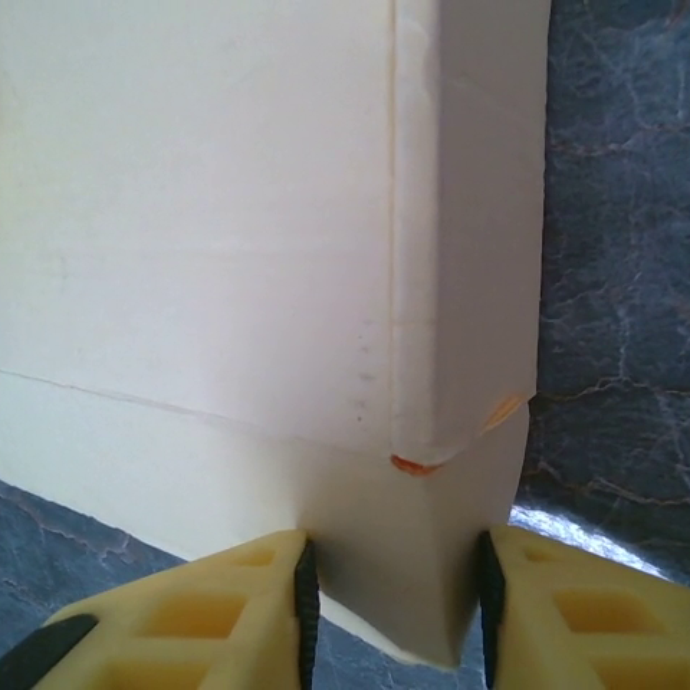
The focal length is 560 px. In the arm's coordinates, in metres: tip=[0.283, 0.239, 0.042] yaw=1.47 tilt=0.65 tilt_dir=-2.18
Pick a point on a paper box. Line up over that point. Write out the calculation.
Paper box: at (190, 200)
Going straight down, the gripper lands at: (400, 551)
Offset right in the image ≈ -0.028 m
Offset up in the image ≈ 0.056 m
Image right, in the arm's axes = (cos(yaw), sin(yaw)) = (cos(1.47), sin(1.47)) = (0.101, 0.995)
Image up, in the arm's axes = (-sin(yaw), cos(yaw)) = (-0.995, 0.101)
Move = offset right × image right + offset up × image up = -0.028 × (0.101, 0.995) + 0.056 × (-0.995, 0.101) = (-0.059, -0.022) m
Goal = tip + move = (0.283, 0.239) + (-0.059, -0.022) = (0.224, 0.217) m
Length of the move = √((-0.059)² + (-0.022)²) = 0.063 m
Lined up to begin with (within 0.02 m)? 0.063 ≥ 0.02, so no
